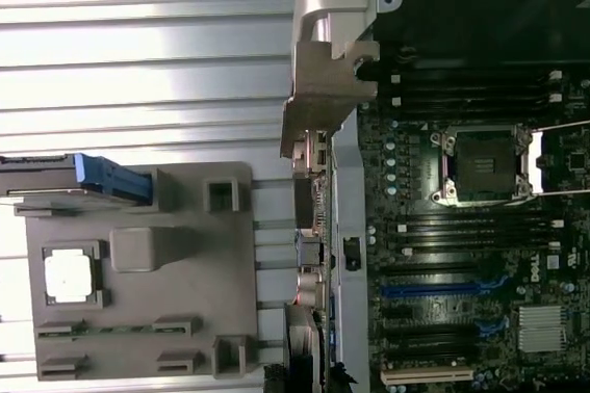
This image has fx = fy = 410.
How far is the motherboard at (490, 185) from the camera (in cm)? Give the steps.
True size ≈ 30.4 cm
Edge pixels: (489, 72), (493, 389)
Apparent size = √((493 − 489)² + (389 − 72)²) = 317 px
Depth = focal length × true size ÷ apparent size = 410 × 30.4 ÷ 317 = 39.3 cm
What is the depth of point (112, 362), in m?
0.399
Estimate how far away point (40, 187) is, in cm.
24.4
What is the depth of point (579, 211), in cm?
39.2
